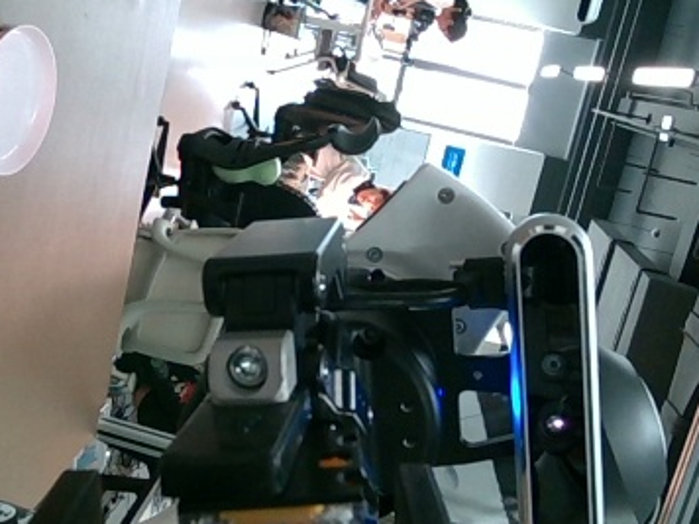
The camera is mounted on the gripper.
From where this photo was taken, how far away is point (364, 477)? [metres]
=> Roughly 0.243m.
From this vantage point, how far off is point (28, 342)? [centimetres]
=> The camera is 115.9cm from point (28, 342).
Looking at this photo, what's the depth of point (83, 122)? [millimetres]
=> About 1147mm from the camera.
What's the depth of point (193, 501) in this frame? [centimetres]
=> Maybe 22.9cm.
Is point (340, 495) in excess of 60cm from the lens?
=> No
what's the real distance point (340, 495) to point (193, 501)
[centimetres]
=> Approximately 4.4cm.
